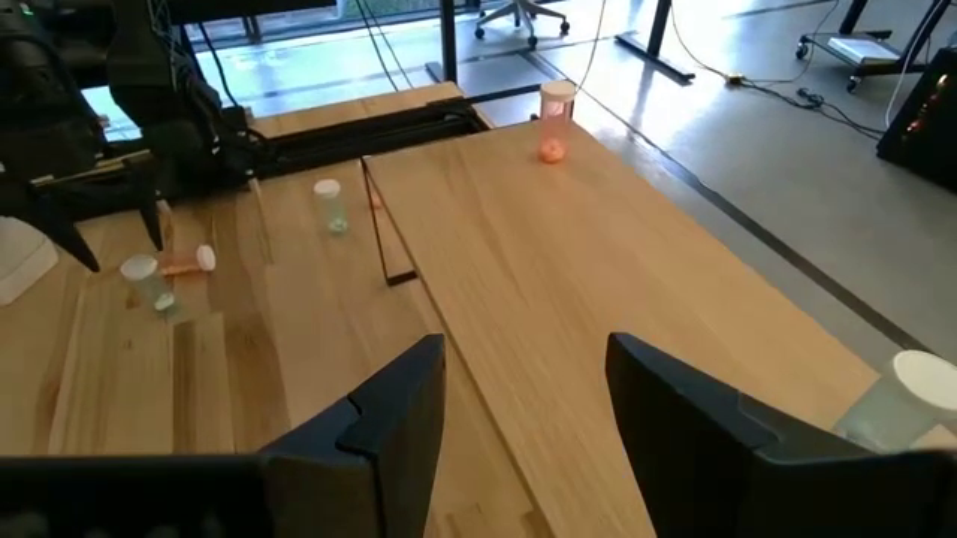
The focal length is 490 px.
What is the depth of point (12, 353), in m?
0.437
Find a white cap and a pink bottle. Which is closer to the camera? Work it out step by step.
White cap: pixel (326, 187), depth ~ 52.8 cm
Pink bottle: pixel (557, 90), depth ~ 36.4 cm
Compare the depths: 36.4 < 52.8
Answer: pink bottle
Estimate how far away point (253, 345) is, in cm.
44.6
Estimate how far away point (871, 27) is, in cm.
300.4
